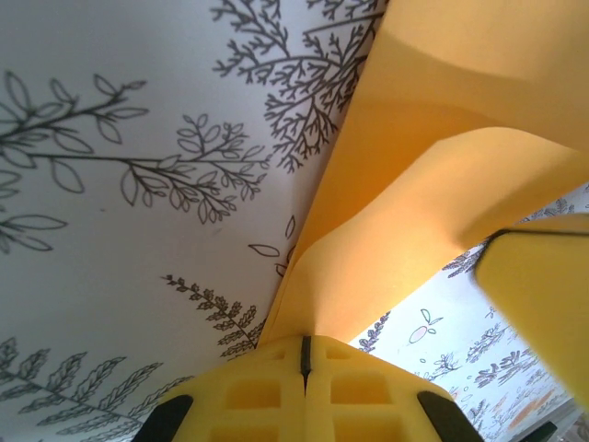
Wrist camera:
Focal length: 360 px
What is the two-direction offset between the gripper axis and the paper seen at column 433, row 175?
Right: 2.9cm, up: 4.5cm.
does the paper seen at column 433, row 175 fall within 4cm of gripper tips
Nope.
